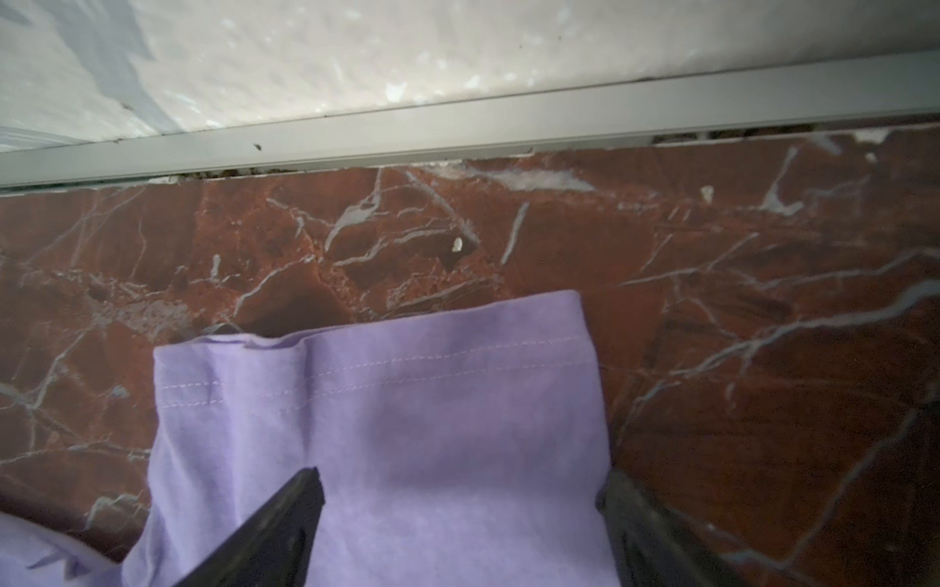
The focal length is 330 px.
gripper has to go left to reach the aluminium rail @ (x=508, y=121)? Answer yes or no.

No.

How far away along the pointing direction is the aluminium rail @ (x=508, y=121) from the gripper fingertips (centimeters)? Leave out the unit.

9.3

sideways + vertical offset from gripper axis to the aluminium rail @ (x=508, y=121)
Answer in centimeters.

2.3 to the right, 8.6 up

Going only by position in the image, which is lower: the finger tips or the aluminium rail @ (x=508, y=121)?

The finger tips.

